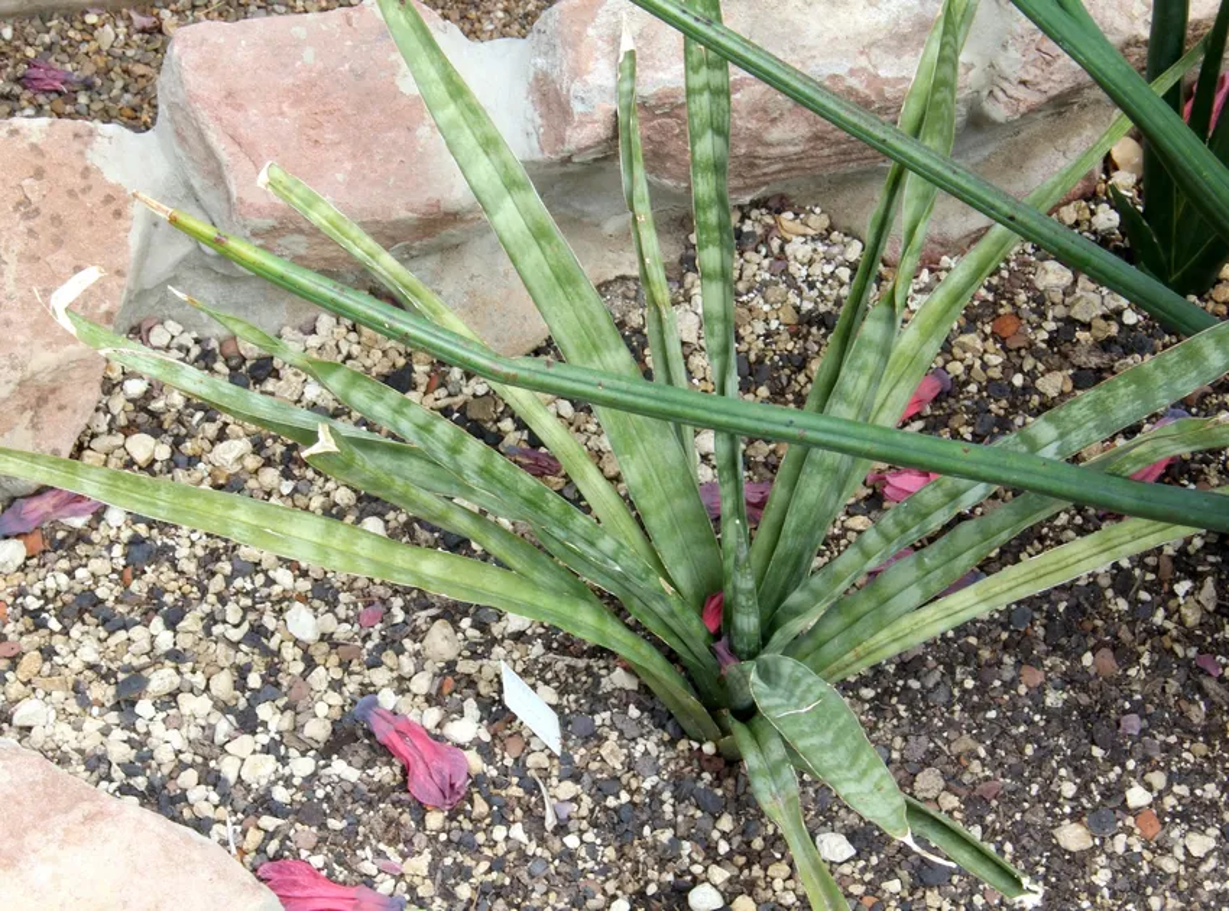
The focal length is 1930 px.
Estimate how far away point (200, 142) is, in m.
0.945
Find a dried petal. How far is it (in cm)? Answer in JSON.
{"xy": [418, 755], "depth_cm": 84.6}
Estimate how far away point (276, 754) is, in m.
0.861
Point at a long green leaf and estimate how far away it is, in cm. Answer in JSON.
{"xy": [649, 243], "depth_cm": 74.4}
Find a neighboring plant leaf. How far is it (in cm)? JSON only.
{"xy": [829, 739], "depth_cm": 68.7}
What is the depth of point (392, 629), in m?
0.895
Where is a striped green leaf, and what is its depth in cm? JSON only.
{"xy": [519, 498], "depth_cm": 70.4}
